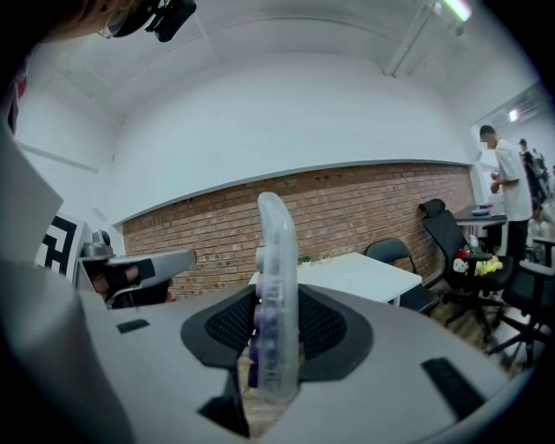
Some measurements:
Q1. How far into the scene is the point at (276, 303), counting from the camera? (Unit: millimeters) A rough figure will do.
A1. 90 millimeters or so.

Q2. Distance of the surface at (277, 273) relative to the point at (276, 303)? (Unit: millimeters) A rough figure will do.
A2. Close to 23 millimeters.

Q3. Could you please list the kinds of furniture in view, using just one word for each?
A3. Table, chair

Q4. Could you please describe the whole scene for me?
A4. This is a wide-angle view of an indoor room with white upper walls and a lower section of brick. A translucent, elongated object with purple parts along one side is in the centre foreground, in front of a dark gripper-like part. Behind it are a white table and several dark chairs, and a person in a white top stands on the right.

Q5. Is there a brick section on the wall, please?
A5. Yes, the lower part of the wall is brick.

